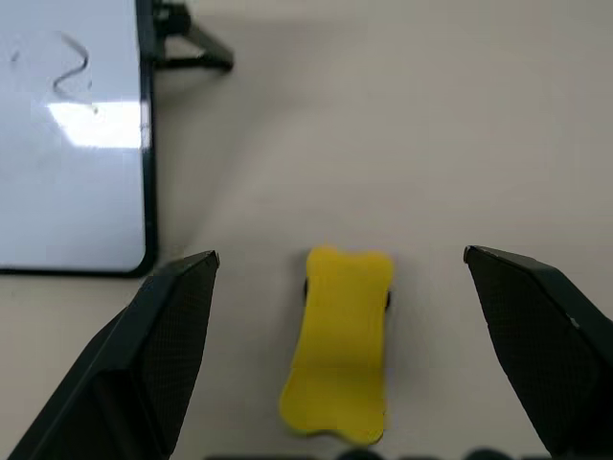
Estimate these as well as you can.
Compare the depth of the spot at (342, 344) and pixel (575, 403). Which is farther? -> the spot at (342, 344)
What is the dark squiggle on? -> the whiteboard
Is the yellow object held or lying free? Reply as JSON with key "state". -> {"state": "lying free"}
Estimate the camera's range to pixel (172, 24). -> 164 mm
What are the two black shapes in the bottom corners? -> gripper fingers
